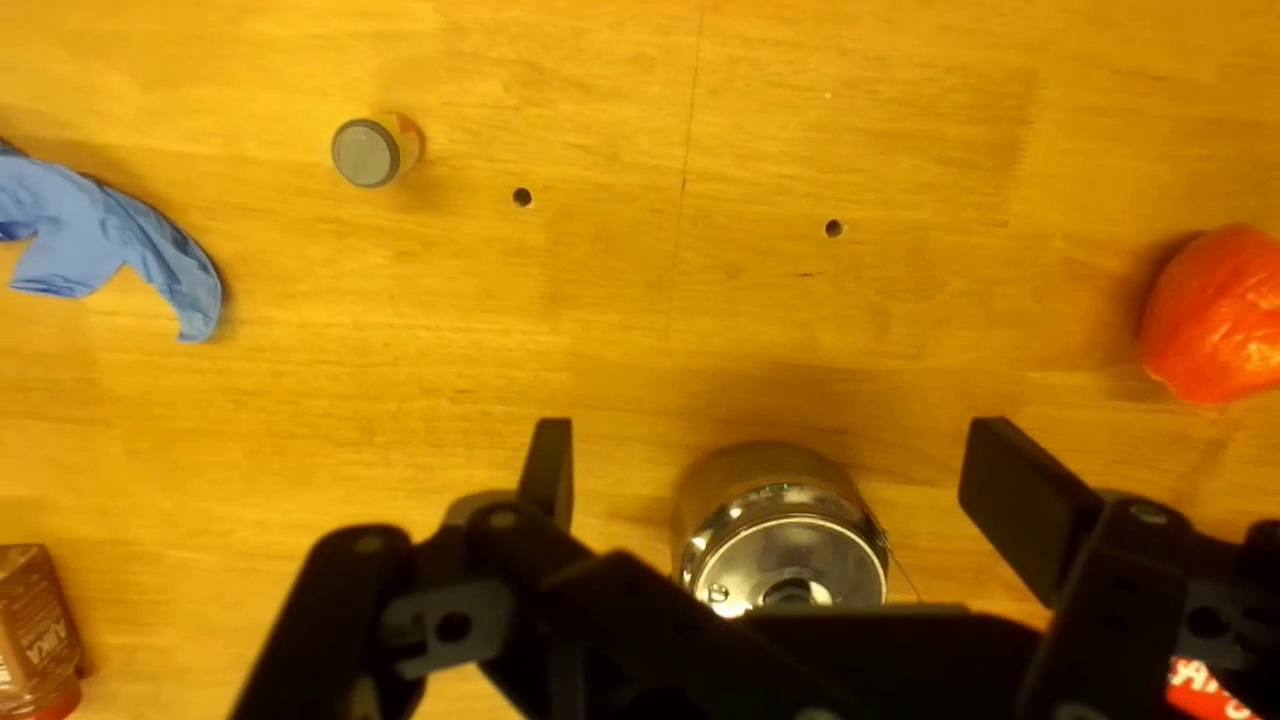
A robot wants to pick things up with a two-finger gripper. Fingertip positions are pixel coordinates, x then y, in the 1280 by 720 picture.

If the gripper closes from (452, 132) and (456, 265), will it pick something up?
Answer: No

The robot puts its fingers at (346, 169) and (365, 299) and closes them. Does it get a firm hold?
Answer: No

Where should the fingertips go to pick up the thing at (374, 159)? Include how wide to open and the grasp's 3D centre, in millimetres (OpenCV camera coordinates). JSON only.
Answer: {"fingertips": [[368, 92], [402, 201]], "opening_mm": 50, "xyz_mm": [-120, -100, 344]}

